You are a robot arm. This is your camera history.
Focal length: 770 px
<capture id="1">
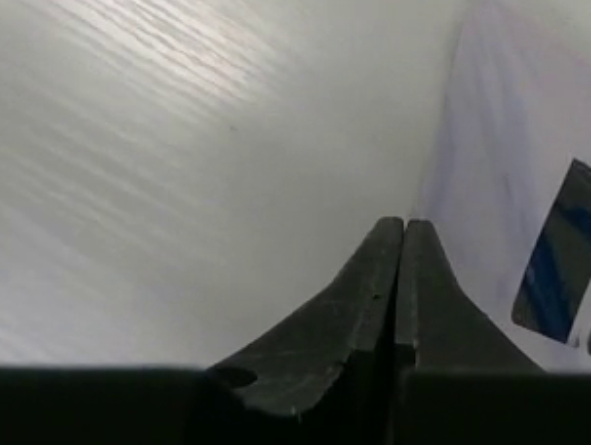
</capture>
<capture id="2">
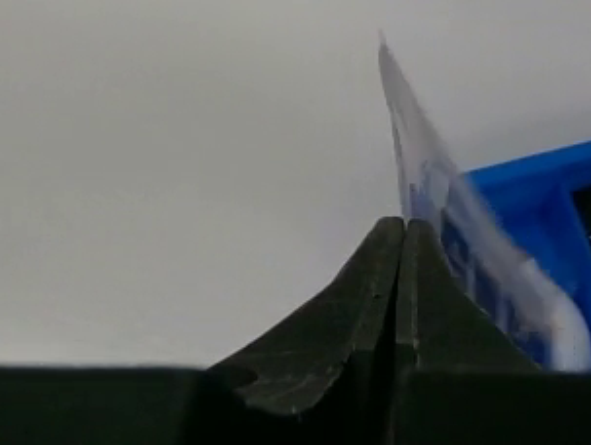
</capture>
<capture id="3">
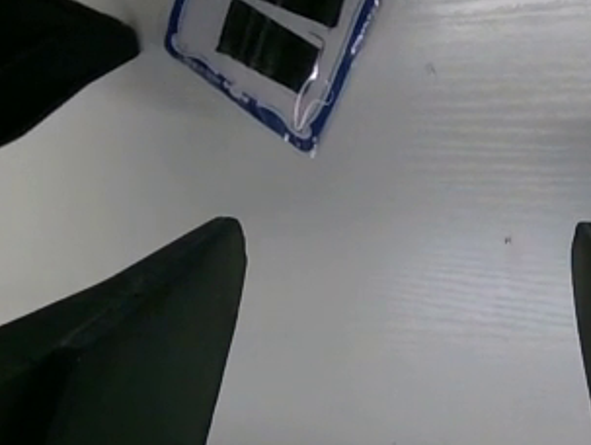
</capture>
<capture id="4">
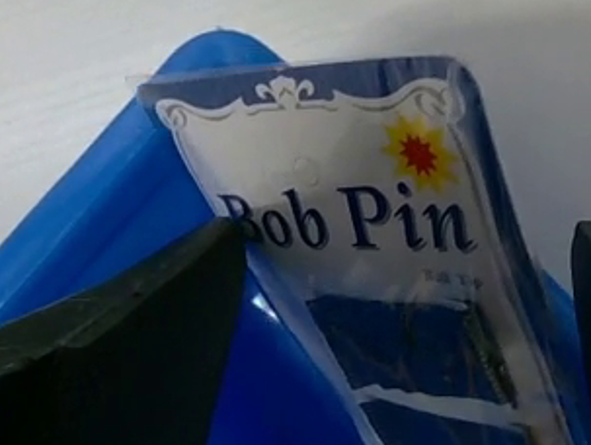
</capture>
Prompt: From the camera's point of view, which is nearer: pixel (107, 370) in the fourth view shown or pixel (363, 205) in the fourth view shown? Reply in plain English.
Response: Pretty sure it's pixel (107, 370) in the fourth view shown.

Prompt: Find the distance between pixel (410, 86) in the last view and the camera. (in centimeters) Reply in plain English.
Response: Looks like 10.5 cm.

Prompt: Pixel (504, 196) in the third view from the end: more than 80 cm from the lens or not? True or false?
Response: False.

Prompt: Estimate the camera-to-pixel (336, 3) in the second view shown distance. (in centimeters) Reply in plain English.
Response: Roughly 58.0 cm from the viewpoint.

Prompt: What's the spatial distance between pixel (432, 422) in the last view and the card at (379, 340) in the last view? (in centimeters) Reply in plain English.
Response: About 2.0 cm, straight-line.

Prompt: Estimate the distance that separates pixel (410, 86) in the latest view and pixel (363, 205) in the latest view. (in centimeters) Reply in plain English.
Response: They're about 2.6 cm apart.

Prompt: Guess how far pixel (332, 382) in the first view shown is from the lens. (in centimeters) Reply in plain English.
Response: Pixel (332, 382) in the first view shown sits about 7.5 cm away.

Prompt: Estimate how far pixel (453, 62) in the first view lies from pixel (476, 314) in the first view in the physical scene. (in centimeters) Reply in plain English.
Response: Roughly 12.9 cm in a straight line.

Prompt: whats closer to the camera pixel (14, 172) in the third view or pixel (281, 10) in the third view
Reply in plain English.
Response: Pixel (281, 10) in the third view is the nearer one.

